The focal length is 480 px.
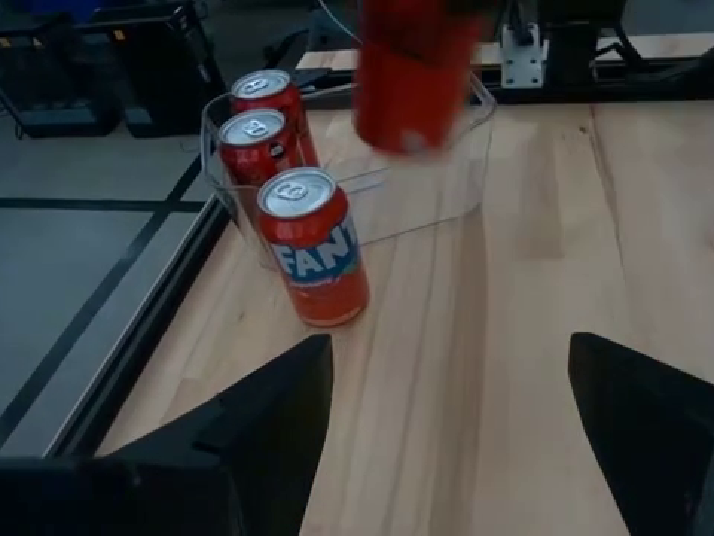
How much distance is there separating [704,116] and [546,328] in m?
0.359

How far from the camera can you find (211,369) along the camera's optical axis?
0.401m

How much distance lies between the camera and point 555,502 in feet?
0.924

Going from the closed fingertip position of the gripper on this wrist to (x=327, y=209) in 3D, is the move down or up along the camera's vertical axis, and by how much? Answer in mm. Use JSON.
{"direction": "up", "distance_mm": 59}

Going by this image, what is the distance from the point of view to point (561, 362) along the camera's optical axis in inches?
13.52

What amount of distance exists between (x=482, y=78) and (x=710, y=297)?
408 mm

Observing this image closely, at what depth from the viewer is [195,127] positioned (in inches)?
102.22

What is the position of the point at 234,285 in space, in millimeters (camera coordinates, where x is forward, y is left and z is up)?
(464, 114, -16)

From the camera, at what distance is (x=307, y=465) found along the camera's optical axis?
88 millimetres

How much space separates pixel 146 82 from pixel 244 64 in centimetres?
64.0

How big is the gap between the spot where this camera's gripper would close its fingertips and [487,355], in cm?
26.9

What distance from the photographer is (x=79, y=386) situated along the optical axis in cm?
154.5

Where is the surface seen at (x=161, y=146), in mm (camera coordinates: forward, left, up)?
(2526, 978, 610)

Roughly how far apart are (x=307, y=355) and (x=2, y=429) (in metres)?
1.788

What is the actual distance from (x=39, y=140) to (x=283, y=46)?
145.2 cm

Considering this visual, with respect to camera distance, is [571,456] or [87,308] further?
[87,308]

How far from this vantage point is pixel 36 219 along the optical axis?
88.27 inches

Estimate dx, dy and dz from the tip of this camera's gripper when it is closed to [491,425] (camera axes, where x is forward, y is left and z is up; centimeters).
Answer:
(21.5, -7.2, -8.8)

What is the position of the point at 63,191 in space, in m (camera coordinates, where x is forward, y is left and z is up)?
(2.377, 1.366, 0.357)

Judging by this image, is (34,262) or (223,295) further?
(34,262)

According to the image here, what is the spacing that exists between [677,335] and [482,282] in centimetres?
15.5

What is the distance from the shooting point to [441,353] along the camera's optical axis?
0.370m

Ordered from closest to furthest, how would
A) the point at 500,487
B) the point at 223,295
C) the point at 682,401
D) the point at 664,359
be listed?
the point at 682,401 → the point at 500,487 → the point at 664,359 → the point at 223,295

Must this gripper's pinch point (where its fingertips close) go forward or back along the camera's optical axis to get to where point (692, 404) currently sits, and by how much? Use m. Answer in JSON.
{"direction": "back", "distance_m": 0.042}

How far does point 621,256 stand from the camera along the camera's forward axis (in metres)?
0.400

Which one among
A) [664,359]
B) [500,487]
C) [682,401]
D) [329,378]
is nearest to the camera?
[682,401]

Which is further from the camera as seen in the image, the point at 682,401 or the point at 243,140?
the point at 243,140
